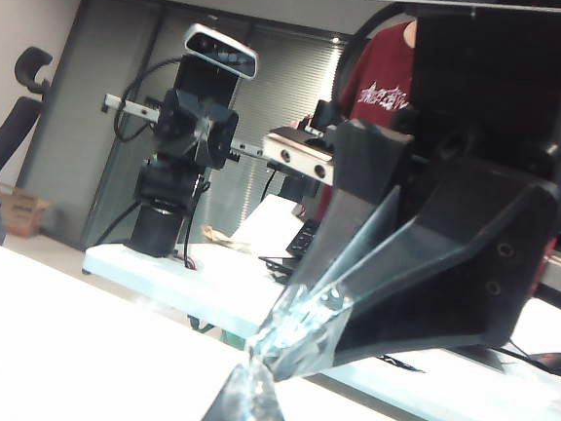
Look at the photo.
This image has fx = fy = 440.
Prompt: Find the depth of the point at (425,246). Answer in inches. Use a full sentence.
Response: Along the camera's viewing axis, the point at (425,246) is 5.0 in out.

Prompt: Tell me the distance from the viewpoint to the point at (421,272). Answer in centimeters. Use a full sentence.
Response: Seen from the camera, the point at (421,272) lies at a depth of 12.3 cm.

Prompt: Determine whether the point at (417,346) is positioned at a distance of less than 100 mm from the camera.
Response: No.

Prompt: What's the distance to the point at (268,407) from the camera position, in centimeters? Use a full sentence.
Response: The point at (268,407) has a depth from the camera of 8.3 cm.

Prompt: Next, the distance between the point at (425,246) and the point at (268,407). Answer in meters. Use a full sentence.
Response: Between the point at (425,246) and the point at (268,407), the distance is 0.067 m.

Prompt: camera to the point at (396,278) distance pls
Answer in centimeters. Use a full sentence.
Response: In camera coordinates, the point at (396,278) has a depth of 12.4 cm.

